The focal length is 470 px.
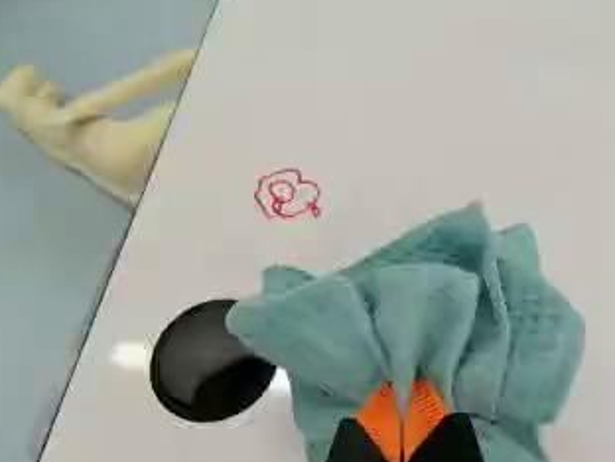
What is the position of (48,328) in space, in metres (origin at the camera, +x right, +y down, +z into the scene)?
(-0.629, 0.251, 1.275)

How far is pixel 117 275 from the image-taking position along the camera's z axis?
39.1cm

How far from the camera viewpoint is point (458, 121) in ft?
1.370

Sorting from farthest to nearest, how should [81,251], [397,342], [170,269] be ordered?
[81,251]
[170,269]
[397,342]

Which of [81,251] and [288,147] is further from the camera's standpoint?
[81,251]

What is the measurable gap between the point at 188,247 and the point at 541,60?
357mm

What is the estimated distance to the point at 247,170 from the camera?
42.6 cm

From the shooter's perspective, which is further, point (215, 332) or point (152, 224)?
point (152, 224)

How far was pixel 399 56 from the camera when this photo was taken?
1.548ft

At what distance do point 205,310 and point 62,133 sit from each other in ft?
3.706

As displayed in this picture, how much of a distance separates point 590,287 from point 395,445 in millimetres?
249

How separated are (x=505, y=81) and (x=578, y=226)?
161 mm

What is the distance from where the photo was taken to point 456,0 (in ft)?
1.648

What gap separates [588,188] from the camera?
358 mm

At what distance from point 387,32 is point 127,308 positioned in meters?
0.347

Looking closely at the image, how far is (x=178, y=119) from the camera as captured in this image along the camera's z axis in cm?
47.1

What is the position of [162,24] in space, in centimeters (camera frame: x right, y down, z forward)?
(-46.1, -67.0, 184.8)

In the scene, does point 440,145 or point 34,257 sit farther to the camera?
point 34,257

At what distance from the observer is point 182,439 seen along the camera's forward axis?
0.310 m

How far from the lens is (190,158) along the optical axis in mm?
443

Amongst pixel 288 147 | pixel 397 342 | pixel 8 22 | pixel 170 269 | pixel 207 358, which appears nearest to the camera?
pixel 397 342

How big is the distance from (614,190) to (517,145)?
87 mm

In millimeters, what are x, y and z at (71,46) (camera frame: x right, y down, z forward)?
(-752, -586, 1858)
